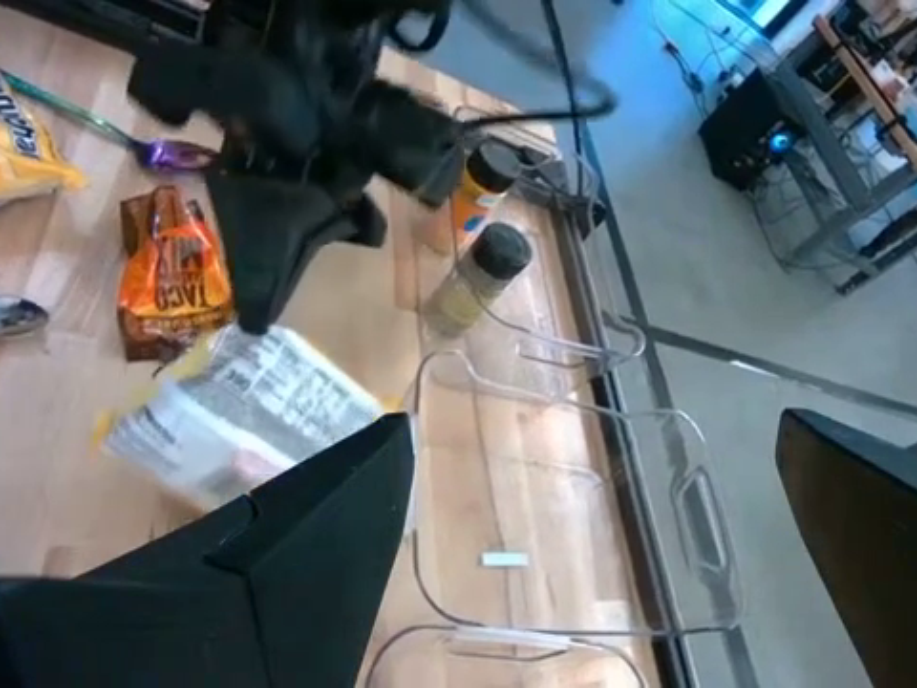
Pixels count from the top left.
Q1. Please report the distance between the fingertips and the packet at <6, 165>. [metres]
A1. 0.443 metres

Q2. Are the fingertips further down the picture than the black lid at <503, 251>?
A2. yes

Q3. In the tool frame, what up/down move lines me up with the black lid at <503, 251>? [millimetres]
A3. down 51 millimetres

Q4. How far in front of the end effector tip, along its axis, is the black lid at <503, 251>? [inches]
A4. 15.2 inches

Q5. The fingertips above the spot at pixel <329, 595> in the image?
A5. yes

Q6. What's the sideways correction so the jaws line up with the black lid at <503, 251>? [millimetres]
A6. left 50 millimetres

